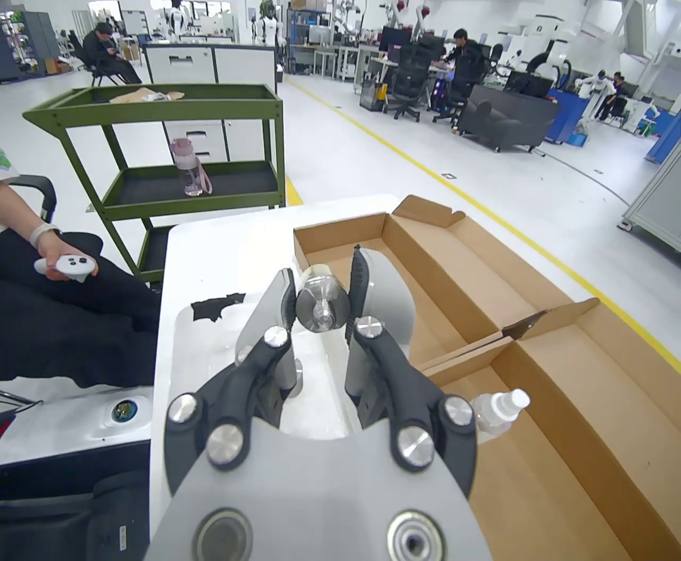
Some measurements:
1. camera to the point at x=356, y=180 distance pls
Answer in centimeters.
about 211.9 cm
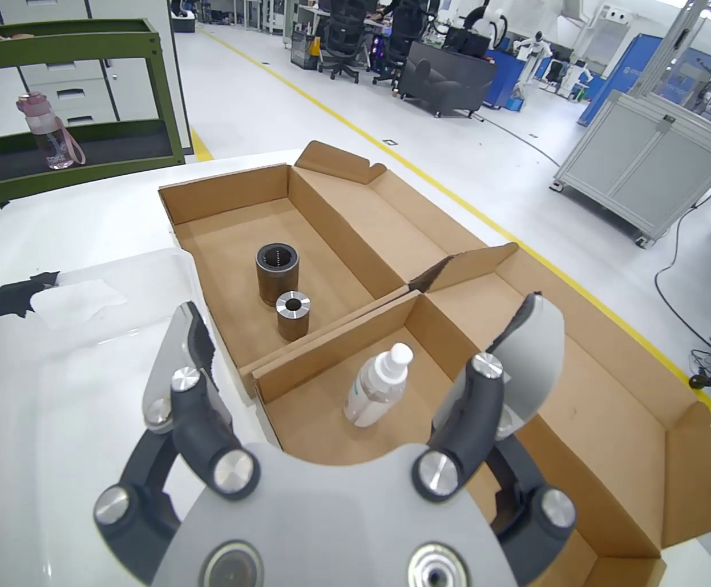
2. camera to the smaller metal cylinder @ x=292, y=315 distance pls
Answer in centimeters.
about 29.9 cm
